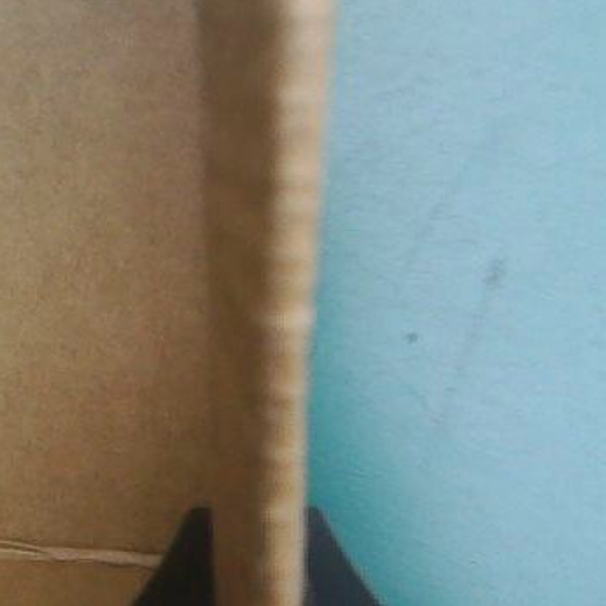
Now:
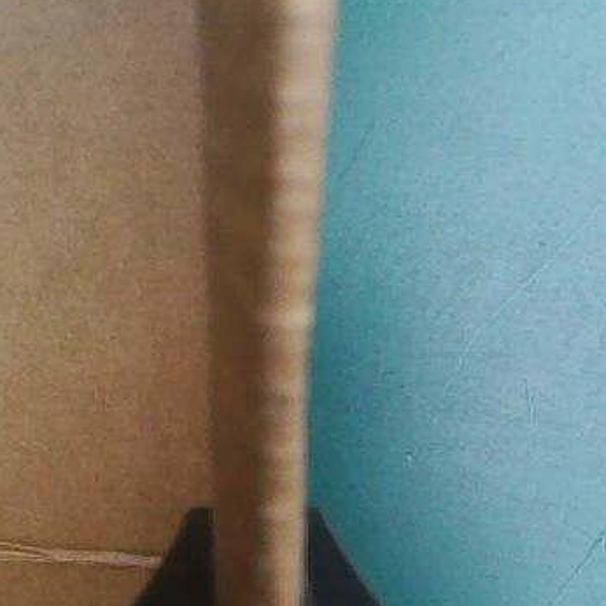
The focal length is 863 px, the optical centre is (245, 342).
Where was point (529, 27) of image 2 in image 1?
out of view
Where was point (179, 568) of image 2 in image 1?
on the gripper
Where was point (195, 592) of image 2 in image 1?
on the gripper
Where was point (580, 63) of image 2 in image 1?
out of view
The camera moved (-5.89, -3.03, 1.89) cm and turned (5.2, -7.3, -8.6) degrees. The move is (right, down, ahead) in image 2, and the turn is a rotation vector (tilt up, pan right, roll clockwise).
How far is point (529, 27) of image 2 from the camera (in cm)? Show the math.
Match in image 1: out of view, so can't triangulate
Estimated depth ≈ 33.1 cm
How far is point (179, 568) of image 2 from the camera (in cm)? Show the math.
Match in image 1: it moves with the camera, so can't triangulate
Estimated depth ≈ 9.9 cm
